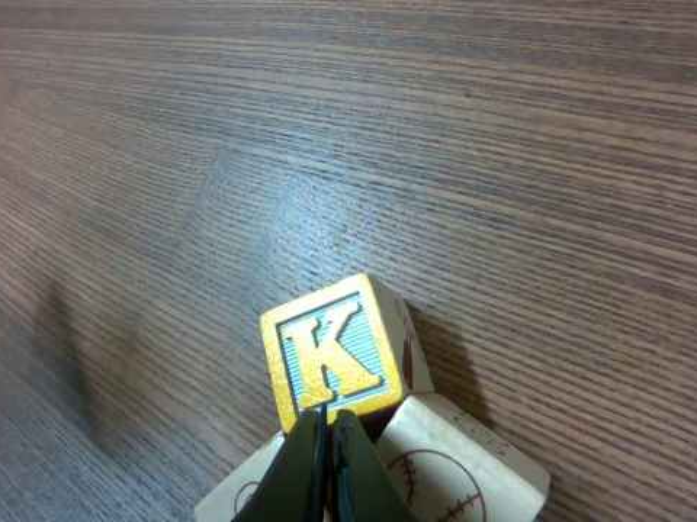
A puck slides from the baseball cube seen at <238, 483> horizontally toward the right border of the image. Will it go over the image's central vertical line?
Yes
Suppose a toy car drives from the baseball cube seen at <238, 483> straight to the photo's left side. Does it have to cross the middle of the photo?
No
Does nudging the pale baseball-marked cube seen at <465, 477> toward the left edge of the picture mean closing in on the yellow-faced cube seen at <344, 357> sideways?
Yes
